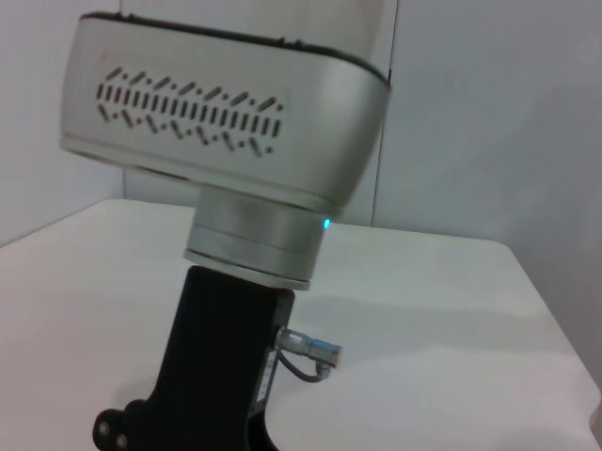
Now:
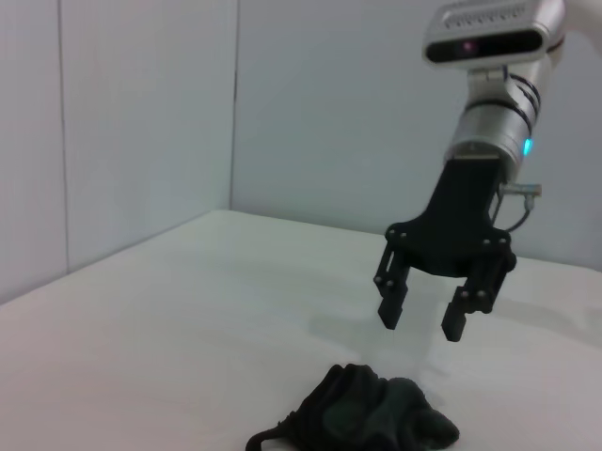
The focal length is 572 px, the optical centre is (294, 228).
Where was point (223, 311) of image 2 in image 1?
[116, 311]
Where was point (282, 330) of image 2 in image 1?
hidden
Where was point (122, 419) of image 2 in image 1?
out of view
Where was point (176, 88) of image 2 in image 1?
[55, 64]
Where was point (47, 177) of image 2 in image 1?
out of view
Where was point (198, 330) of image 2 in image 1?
[86, 335]
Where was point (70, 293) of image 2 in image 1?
out of view
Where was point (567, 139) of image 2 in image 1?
[469, 114]
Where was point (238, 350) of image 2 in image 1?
[132, 355]
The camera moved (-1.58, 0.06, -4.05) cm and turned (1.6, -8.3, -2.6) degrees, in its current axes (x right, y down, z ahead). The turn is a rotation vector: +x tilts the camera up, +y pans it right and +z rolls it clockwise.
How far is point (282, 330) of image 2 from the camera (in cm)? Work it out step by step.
Match in image 1: hidden, so can't triangulate
Depth by eye ≈ 54.4 cm
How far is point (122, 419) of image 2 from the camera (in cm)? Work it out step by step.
Match in image 1: out of view, so can't triangulate
Depth by eye ≈ 39.1 cm
